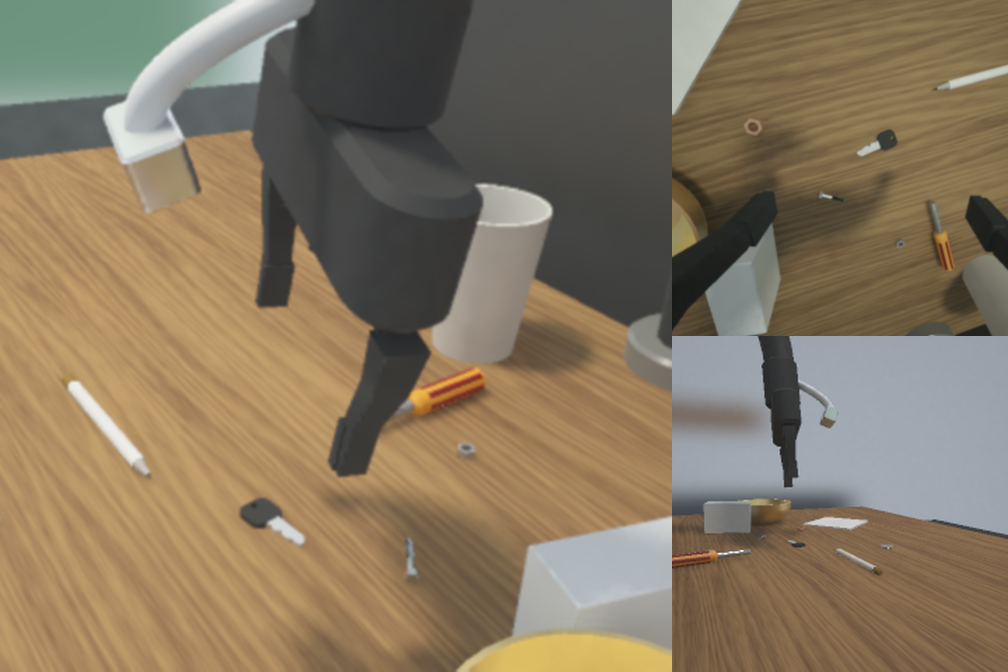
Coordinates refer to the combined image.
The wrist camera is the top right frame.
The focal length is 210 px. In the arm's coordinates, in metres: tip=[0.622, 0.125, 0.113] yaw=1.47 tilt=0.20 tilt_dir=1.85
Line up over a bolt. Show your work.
Bolt: pixel (830, 197)
Going straight down, the gripper lands at: (854, 150)
Error right in the picture ~ -0.025 m
Error up in the picture ~ -0.048 m
Picture right, in the arm's axes = (cos(yaw), sin(yaw)) = (cos(1.47), sin(1.47)) = (0.101, 0.995)
Picture up, in the arm's axes = (-sin(yaw), cos(yaw)) = (-0.995, 0.101)
Move = error right * picture right + error up * picture up = -0.025 * (0.101, 0.995) + (-0.048) * (-0.995, 0.101) = (0.045, -0.030) m
Target = tip + move = (0.622, 0.125) + (0.045, -0.030) = (0.667, 0.095) m
Distance to move = sqrt(0.045**2 + (-0.030)**2) = 0.054 m
Lined up before the move (within 0.02 m)? 0.054 >= 0.02, so no
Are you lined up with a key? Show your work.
Key: pixel (880, 143)
Going straight down, the gripper lands at: (854, 150)
Error right in the picture ~ 0.026 m
Error up in the picture ~ 0.007 m
Picture right, in the arm's axes = (cos(yaw), sin(yaw)) = (cos(1.47), sin(1.47)) = (0.101, 0.995)
Picture up, in the arm's axes = (-sin(yaw), cos(yaw)) = (-0.995, 0.101)
Move = error right * picture right + error up * picture up = 0.026 * (0.101, 0.995) + 0.007 * (-0.995, 0.101) = (-0.004, 0.027) m
Target = tip + move = (0.622, 0.125) + (-0.004, 0.027) = (0.618, 0.152) m
Distance to move = sqrt((-0.004)**2 + 0.027**2) = 0.027 m
Lined up (within 0.02 m)? 0.027 >= 0.02, so no
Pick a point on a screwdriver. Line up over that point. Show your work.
Screwdriver: pixel (941, 241)
Going straight down, the gripper lands at: (854, 150)
Error right in the picture ~ 0.100 m
Error up in the picture ~ -0.113 m
Picture right, in the arm's axes = (cos(yaw), sin(yaw)) = (cos(1.47), sin(1.47)) = (0.101, 0.995)
Picture up, in the arm's axes = (-sin(yaw), cos(yaw)) = (-0.995, 0.101)
Move = error right * picture right + error up * picture up = 0.100 * (0.101, 0.995) + (-0.113) * (-0.995, 0.101) = (0.123, 0.088) m
Target = tip + move = (0.622, 0.125) + (0.123, 0.088) = (0.745, 0.213) m
Distance to move = sqrt(0.123**2 + 0.088**2) = 0.151 m
Lined up before the move (within 0.02 m)? 0.151 >= 0.02, so no
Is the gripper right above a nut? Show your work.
Nut: pixel (751, 129)
Going straight down, the gripper lands at: (854, 150)
Error right in the picture ~ -0.091 m
Error up in the picture ~ 0.024 m
Picture right, in the arm's axes = (cos(yaw), sin(yaw)) = (cos(1.47), sin(1.47)) = (0.101, 0.995)
Picture up, in the arm's axes = (-sin(yaw), cos(yaw)) = (-0.995, 0.101)
Move = error right * picture right + error up * picture up = -0.091 * (0.101, 0.995) + 0.024 * (-0.995, 0.101) = (-0.033, -0.088) m
Target = tip + move = (0.622, 0.125) + (-0.033, -0.088) = (0.589, 0.037) m
Distance to move = sqrt((-0.033)**2 + (-0.088)**2) = 0.094 m
Lined up (within 0.02 m)? 0.094 >= 0.02, so no
